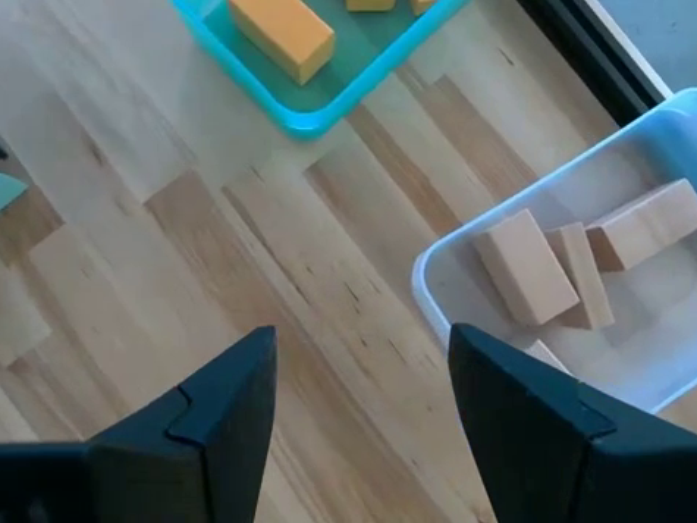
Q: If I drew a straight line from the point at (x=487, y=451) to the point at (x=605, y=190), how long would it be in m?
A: 0.278m
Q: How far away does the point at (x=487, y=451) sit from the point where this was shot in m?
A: 0.087m
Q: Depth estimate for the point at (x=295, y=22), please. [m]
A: 0.272m
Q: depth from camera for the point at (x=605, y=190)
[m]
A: 0.314m
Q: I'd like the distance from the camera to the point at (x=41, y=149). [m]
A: 0.284m
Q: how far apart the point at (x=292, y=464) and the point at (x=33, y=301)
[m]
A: 0.187m
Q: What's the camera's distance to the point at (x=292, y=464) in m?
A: 0.287m
